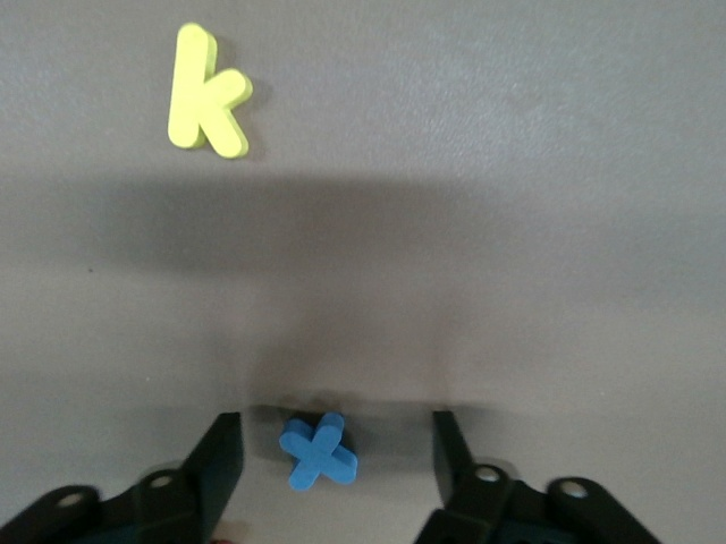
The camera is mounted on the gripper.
Operator: On which side, left or right, of the fingers is the yellow letter at (205, 96)?
(A) right
(B) left
Robot: B
Operator: How far across, left or right, is the small blue X-shaped foam letter at (319, 452) from the jaws (m)?
Robot: left 0.005 m
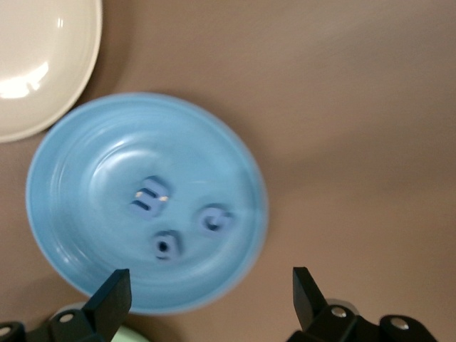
Operator: On which side, left or right, of the fingers is the blue plate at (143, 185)?
(A) left
(B) right
Robot: A
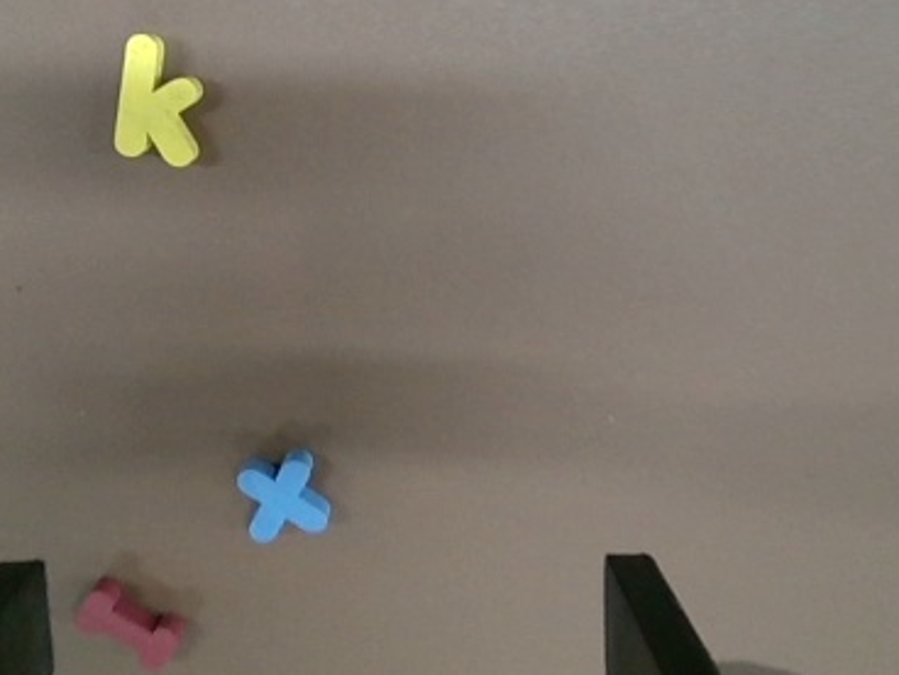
Operator: On which side, left or right, of the fingers is the small blue X-shaped foam letter?
(A) right
(B) left
Robot: B
